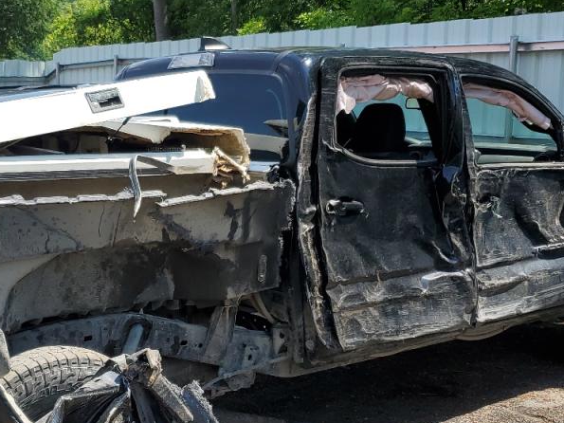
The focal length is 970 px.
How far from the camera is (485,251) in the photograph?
216 inches

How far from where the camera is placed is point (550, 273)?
19.2 feet

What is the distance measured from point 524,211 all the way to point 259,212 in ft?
6.58

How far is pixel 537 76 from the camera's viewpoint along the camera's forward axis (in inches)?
402

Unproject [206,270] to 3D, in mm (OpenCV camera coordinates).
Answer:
(-338, 264, 4329)

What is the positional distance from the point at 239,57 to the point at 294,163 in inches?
34.8

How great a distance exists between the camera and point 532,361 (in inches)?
276

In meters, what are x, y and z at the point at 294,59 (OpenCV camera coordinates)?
(0.05, -0.74, 4.86)

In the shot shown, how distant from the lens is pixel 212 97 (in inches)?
179

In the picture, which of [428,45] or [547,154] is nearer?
[547,154]

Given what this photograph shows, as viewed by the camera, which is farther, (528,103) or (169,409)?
(528,103)

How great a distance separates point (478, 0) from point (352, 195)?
1738 centimetres

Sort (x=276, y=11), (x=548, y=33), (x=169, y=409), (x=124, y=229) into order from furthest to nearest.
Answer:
(x=276, y=11) → (x=548, y=33) → (x=124, y=229) → (x=169, y=409)

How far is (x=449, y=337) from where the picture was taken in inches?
211

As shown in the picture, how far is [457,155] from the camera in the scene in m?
5.26

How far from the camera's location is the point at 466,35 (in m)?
10.6

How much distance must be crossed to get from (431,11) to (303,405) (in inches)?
659

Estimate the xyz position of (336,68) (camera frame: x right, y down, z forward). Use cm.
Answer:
(26, -69, 487)

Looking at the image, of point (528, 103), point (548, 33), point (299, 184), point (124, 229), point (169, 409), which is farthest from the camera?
point (548, 33)

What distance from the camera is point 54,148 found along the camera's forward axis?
423 centimetres

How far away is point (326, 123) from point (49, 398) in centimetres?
203

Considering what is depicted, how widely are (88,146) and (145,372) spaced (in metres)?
1.42

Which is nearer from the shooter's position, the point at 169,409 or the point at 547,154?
the point at 169,409
